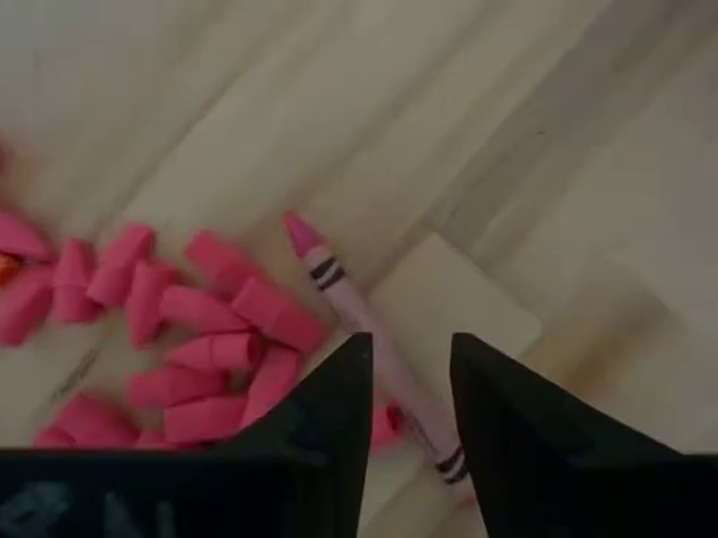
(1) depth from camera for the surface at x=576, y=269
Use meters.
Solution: 0.13 metres.
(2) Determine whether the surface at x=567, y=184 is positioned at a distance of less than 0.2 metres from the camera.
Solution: Yes.
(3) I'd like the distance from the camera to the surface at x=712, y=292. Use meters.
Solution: 0.13 metres.
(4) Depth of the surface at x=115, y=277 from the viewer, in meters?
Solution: 0.13 metres.
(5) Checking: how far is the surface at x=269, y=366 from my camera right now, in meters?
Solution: 0.13 metres.
